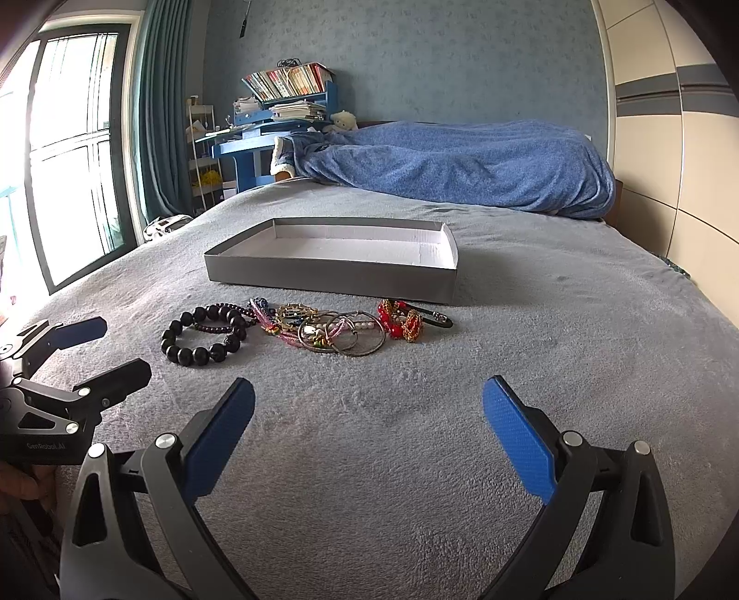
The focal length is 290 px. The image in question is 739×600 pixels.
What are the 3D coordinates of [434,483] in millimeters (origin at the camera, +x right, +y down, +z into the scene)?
(33, 88, 115)

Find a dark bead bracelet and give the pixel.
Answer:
(203, 335)

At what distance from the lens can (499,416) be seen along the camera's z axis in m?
0.092

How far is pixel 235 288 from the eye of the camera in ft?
1.001

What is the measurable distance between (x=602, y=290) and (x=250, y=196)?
87.3 cm

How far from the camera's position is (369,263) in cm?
26.3

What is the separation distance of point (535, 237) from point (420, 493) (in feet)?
1.873

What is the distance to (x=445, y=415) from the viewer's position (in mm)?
155

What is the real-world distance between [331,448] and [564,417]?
14.7cm

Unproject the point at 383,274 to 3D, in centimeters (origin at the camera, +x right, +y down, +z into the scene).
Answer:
(1.6, -2.6, 26.6)

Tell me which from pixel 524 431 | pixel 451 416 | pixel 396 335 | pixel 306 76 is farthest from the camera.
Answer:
pixel 306 76

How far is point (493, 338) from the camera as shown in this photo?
8.70 inches

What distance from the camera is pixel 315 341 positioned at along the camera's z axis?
0.216m

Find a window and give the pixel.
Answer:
[69, 162]

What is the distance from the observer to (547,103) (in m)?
1.196

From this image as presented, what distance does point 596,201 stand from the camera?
680 millimetres

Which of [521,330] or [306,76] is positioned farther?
[306,76]

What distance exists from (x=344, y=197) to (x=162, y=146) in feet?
5.447

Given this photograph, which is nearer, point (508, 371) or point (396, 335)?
point (508, 371)
